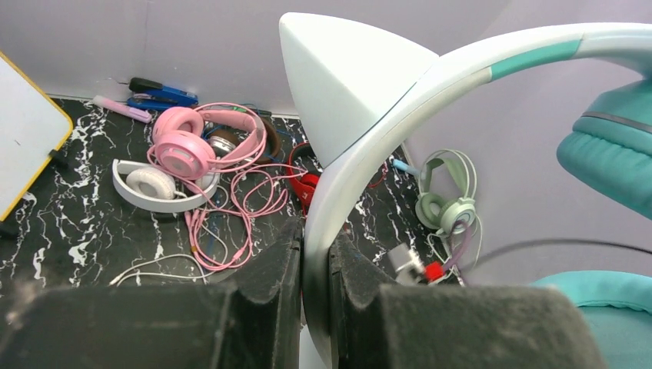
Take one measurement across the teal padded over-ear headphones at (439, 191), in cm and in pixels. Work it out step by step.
Actual size ≈ 16.3 cm
Opposite edges: (419, 191), (475, 192)
Size in the image = √((475 − 419)² + (192 − 191)²) = 56 px
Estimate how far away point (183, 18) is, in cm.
64.9
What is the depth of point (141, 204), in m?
0.599
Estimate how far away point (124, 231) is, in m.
0.609
